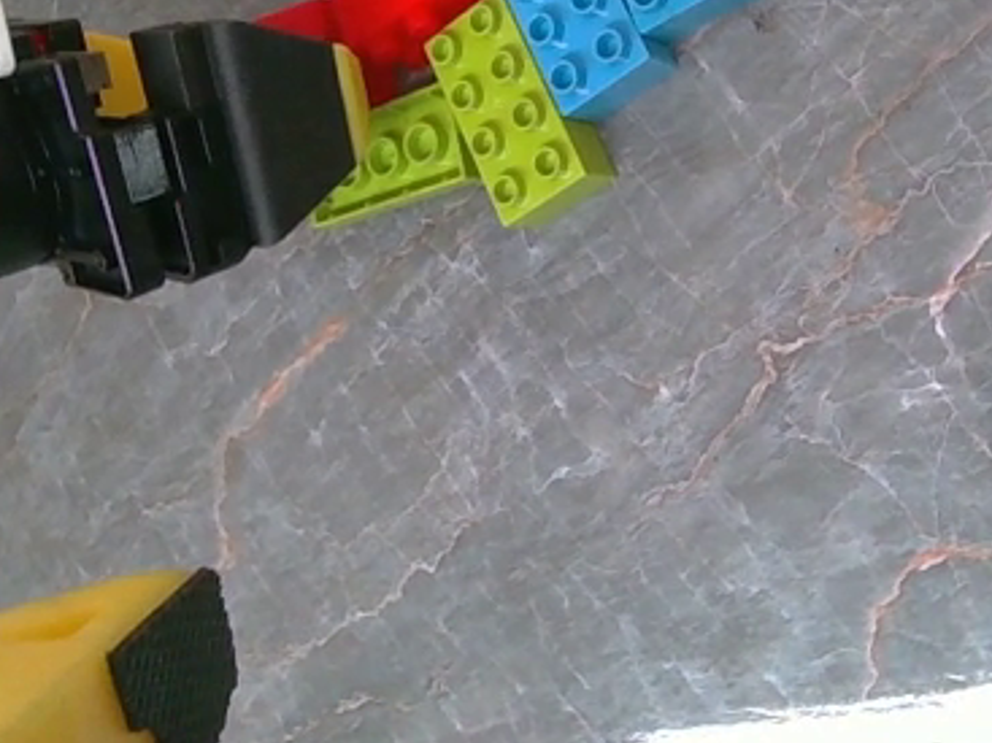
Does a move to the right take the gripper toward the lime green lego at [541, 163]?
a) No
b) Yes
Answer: a)
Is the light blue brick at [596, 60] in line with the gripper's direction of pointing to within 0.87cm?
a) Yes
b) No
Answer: b)
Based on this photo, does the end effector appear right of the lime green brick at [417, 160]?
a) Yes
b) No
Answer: a)
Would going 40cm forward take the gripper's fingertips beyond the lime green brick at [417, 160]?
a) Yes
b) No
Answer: a)
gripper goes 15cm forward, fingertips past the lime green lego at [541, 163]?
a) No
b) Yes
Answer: a)
